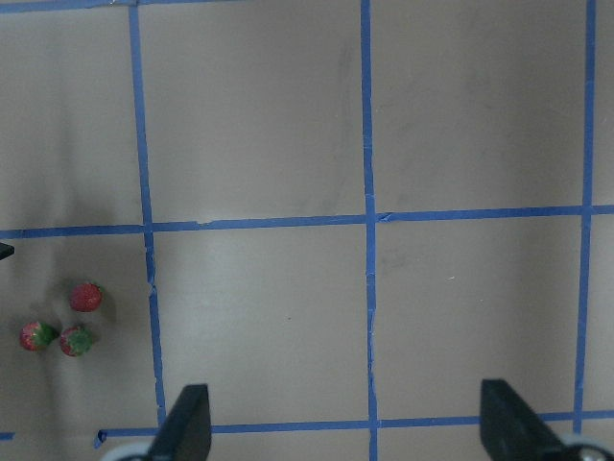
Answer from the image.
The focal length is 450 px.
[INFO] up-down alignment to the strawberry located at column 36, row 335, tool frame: Down: 0.08m
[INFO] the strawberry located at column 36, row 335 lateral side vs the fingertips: Left
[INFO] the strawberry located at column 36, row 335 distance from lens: 0.47m
